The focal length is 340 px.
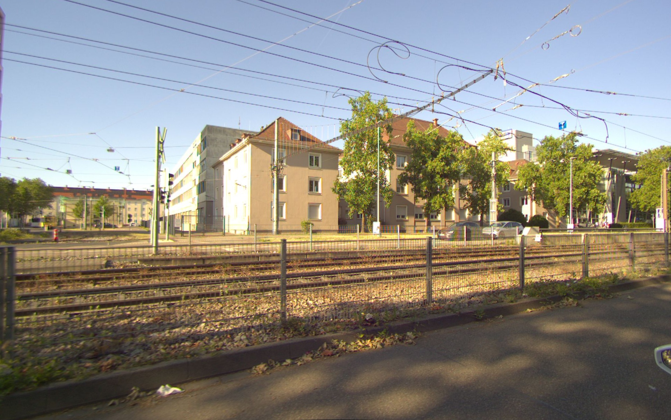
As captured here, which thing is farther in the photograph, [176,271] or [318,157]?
[318,157]

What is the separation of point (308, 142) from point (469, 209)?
2609 centimetres

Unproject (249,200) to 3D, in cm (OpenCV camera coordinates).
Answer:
(-968, -132, 3741)

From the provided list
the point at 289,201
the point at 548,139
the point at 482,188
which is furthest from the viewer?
the point at 548,139

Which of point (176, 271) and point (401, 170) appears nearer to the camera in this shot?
point (176, 271)

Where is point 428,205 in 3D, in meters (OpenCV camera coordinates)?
(11.87, -0.90, 44.95)

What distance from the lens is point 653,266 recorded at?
9368 millimetres

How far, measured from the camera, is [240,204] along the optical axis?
4028 centimetres

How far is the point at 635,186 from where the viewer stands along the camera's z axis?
7566cm

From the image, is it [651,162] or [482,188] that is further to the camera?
[651,162]

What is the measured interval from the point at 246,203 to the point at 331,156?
12.0 m

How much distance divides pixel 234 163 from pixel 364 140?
54.9 ft

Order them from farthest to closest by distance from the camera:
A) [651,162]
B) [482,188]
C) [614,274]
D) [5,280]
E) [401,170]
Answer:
[651,162] > [482,188] > [401,170] > [614,274] > [5,280]

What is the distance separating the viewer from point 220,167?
49884mm

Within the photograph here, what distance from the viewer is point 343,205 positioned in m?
47.4

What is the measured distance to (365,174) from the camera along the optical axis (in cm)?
3819

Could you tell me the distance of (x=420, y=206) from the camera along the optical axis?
173ft

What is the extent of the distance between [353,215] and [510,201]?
38.7 m

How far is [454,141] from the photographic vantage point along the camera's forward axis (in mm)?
44031

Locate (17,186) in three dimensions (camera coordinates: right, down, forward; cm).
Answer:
(-3882, -308, 4171)

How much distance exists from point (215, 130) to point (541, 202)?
2307 inches

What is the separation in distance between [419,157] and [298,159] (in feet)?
48.7

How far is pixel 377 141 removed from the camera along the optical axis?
40004 mm
